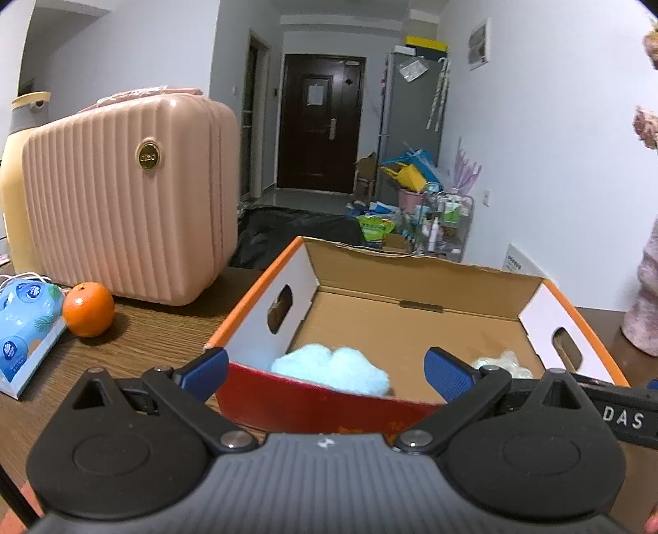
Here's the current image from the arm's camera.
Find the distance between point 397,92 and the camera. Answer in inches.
Point 397,92 sits about 92.3 inches away.
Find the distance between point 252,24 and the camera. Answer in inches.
Point 252,24 sits about 95.6 inches away.
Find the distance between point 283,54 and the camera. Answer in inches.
Point 283,54 sits about 143.0 inches away.
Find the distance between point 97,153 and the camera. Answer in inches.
Point 97,153 sits about 9.2 inches away.
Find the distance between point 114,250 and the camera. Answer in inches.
Point 114,250 sits about 11.2 inches away.
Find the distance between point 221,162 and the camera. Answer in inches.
Point 221,162 sits about 12.2 inches away.
